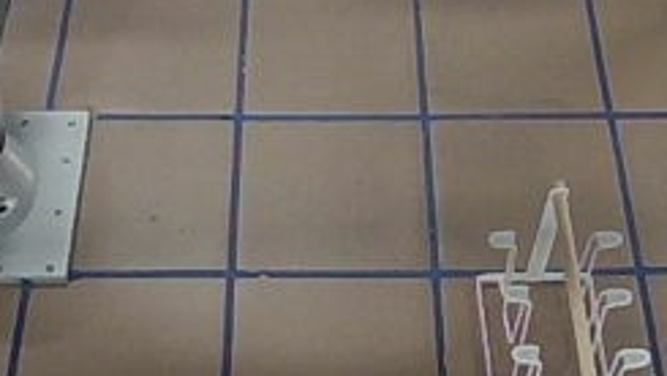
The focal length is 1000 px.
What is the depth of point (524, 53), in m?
1.355
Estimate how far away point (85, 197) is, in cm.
123.0
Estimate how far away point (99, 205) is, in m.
1.231
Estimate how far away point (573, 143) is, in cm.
127.1
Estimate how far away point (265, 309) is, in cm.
115.7
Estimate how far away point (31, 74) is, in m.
1.340
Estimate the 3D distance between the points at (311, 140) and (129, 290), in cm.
30.7
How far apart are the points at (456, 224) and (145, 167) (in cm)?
39.7
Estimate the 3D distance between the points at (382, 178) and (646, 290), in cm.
34.6
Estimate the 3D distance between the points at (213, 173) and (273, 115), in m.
0.121
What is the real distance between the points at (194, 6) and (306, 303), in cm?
50.4
